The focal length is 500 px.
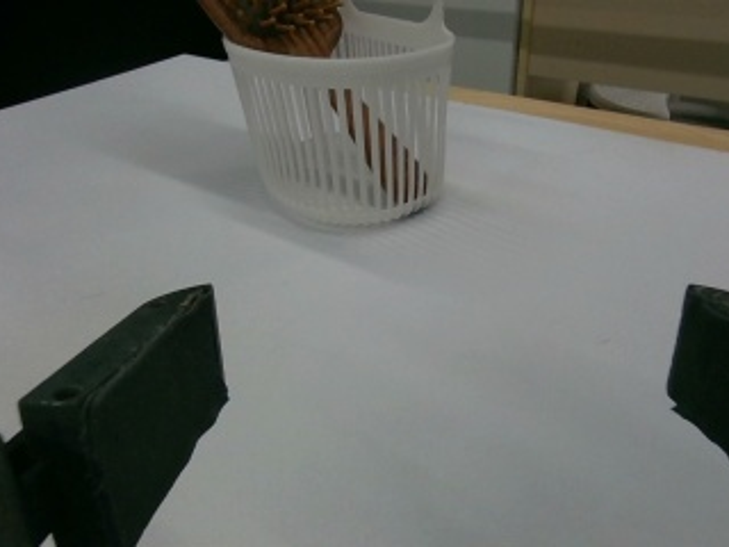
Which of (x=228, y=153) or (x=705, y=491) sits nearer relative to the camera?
(x=705, y=491)

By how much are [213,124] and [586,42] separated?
1204 millimetres

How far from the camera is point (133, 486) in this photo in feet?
0.219

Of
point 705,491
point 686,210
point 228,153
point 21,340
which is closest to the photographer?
point 705,491

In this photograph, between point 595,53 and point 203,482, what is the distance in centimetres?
145.2

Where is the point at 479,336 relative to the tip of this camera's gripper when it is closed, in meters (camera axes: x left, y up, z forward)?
(-0.033, -0.021, 0.101)

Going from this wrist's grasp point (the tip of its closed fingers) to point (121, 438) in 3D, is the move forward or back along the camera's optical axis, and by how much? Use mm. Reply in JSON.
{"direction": "back", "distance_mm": 47}

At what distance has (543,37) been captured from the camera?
133.4cm

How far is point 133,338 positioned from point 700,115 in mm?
2146

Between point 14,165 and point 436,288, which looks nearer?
point 436,288

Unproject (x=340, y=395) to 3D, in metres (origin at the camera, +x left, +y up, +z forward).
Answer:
(0.009, -0.048, 0.195)

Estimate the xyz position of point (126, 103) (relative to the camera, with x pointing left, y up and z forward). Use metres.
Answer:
(0.236, 0.169, 0.509)

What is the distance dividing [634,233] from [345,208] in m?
0.160

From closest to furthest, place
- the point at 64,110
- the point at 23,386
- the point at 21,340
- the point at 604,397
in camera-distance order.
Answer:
the point at 604,397
the point at 23,386
the point at 21,340
the point at 64,110

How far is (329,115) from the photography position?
0.243 m

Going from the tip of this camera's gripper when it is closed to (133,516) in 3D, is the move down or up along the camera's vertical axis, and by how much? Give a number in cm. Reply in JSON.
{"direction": "down", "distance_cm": 2.5}

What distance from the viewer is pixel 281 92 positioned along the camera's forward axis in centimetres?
24.4

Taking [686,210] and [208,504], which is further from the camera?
[686,210]

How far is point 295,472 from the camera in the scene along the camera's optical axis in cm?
17.1

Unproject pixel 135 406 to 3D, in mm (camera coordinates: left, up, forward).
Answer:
(30, -17, 67)

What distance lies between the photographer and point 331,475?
16.8cm

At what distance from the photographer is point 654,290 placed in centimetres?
22.4

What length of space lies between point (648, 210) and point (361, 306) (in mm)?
180

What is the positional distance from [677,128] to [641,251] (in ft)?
0.709

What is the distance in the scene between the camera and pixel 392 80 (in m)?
0.233

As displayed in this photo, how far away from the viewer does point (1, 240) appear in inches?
12.26

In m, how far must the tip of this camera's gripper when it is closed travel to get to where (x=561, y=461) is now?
0.092
